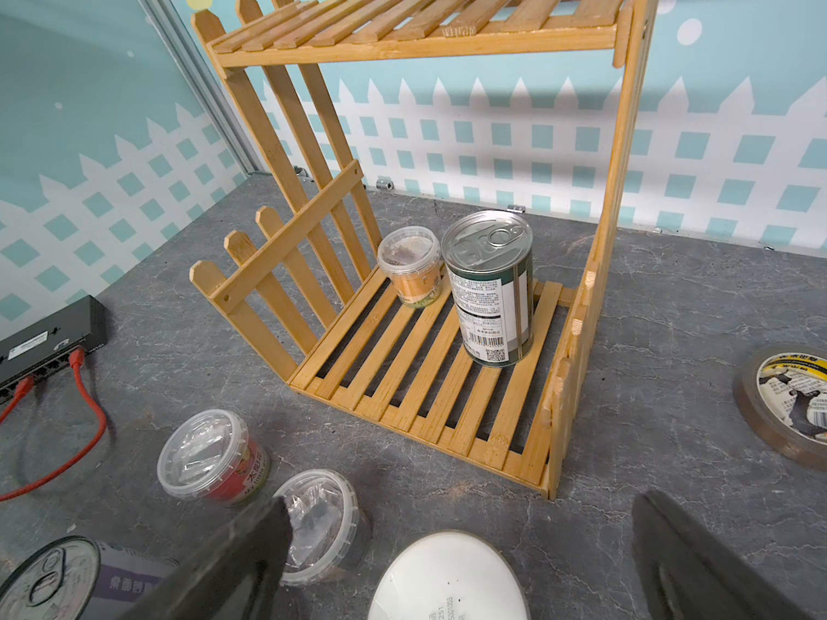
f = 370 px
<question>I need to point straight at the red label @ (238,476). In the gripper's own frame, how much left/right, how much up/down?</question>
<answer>left: 196 mm, down: 174 mm</answer>
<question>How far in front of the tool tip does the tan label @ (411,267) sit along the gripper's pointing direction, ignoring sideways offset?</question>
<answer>305 mm</answer>
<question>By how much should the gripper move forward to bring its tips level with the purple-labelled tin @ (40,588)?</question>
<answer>80 mm</answer>
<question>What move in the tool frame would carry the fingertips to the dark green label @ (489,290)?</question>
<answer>right: 22 mm, down: 27 mm, forward: 214 mm</answer>
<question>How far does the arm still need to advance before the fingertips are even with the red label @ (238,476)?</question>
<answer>166 mm</answer>
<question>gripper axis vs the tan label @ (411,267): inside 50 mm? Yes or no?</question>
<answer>no</answer>
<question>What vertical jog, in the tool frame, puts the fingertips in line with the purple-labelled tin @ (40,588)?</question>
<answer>down: 176 mm</answer>
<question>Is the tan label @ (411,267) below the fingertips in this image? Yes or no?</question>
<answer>no</answer>
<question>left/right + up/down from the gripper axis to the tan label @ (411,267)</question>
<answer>left: 54 mm, down: 41 mm</answer>
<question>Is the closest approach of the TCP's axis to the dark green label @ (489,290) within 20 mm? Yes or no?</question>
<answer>no</answer>
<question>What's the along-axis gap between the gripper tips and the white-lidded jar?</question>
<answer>50 mm</answer>
